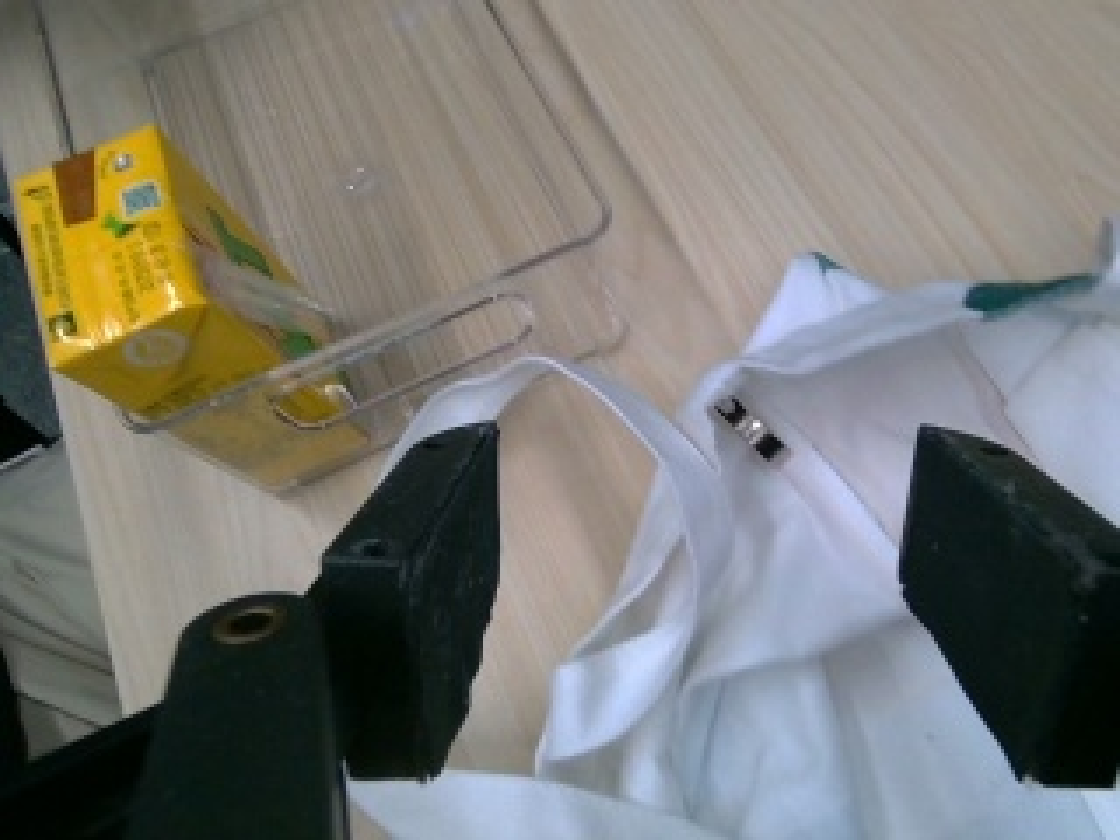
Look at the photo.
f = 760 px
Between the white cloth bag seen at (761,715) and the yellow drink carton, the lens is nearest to the yellow drink carton.
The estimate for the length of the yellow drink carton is 12 centimeters.
